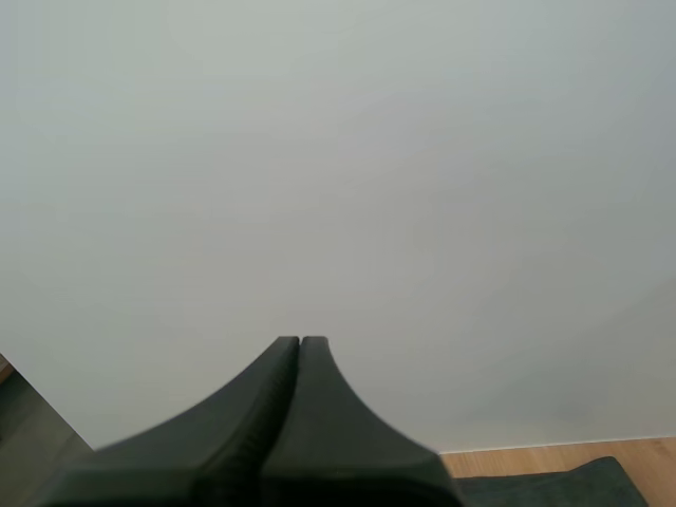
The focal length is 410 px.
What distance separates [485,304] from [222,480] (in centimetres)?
35.0

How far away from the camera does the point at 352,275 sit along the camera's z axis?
1.202 ft

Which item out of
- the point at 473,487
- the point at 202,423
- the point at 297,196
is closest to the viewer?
the point at 202,423

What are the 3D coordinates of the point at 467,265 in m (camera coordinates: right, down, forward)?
(0.105, 0.013, 0.353)

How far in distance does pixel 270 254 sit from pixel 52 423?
182.3cm

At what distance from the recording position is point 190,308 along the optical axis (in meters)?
0.398

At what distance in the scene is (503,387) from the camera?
1.404 feet

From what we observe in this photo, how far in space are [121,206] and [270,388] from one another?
1.030 ft

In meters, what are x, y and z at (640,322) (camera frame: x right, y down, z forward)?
(0.271, 0.066, 0.374)

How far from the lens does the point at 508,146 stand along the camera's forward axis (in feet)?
0.972

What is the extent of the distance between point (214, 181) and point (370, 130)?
12.8 cm

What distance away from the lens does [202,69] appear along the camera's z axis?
279 millimetres

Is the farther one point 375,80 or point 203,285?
point 203,285

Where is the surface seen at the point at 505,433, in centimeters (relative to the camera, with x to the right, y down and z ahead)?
(18.3, 20.8, 46.5)

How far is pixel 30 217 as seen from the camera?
35.2cm

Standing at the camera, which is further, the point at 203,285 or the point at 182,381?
the point at 182,381

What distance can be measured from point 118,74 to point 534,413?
50.0 centimetres

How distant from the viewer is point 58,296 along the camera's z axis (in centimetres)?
39.9

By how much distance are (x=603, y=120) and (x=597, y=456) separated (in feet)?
1.213

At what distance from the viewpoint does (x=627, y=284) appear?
353mm

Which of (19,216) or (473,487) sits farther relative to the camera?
(473,487)

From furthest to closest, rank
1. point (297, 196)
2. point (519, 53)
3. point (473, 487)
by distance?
point (473, 487), point (297, 196), point (519, 53)

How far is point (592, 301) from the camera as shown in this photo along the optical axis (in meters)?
0.364
